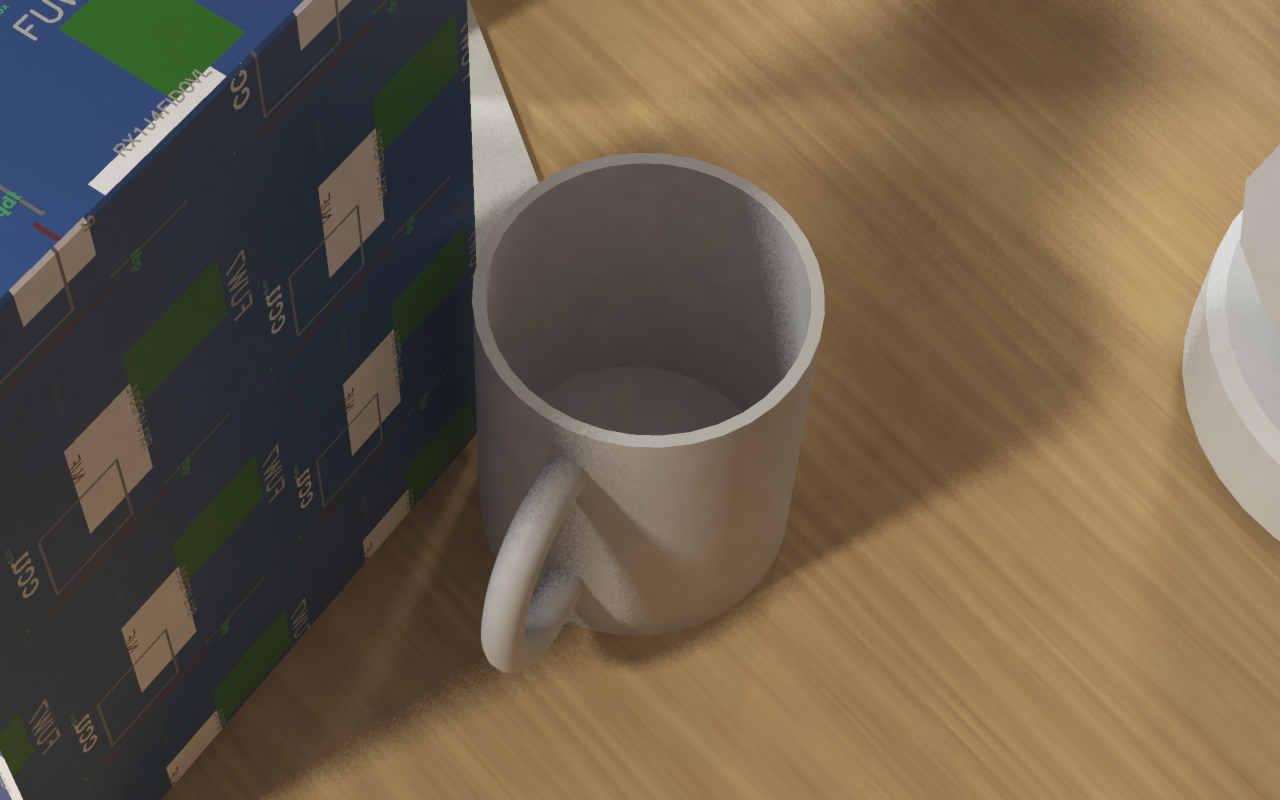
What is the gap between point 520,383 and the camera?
544 mm

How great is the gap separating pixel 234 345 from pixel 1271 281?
0.248m

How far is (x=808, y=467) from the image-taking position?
2.108 ft

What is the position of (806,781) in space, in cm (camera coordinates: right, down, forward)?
(4.0, 9.1, 59.8)

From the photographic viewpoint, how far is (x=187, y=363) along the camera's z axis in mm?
477

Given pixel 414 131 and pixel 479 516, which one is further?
pixel 479 516

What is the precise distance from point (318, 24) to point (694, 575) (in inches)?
7.63

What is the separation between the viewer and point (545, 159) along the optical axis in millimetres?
690

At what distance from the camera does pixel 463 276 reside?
0.575 metres

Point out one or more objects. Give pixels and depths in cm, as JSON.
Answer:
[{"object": "mug", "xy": [637, 349], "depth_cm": 64.4}]

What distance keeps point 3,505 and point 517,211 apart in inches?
6.38

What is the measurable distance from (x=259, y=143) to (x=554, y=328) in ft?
0.583

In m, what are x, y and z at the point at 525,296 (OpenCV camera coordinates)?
(-0.027, -0.025, 0.599)

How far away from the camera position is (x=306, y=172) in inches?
18.79

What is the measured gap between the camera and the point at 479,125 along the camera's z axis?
27.26 inches

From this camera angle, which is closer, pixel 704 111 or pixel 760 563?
pixel 760 563

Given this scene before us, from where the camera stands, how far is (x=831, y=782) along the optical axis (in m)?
0.598

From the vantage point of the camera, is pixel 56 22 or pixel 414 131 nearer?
pixel 56 22
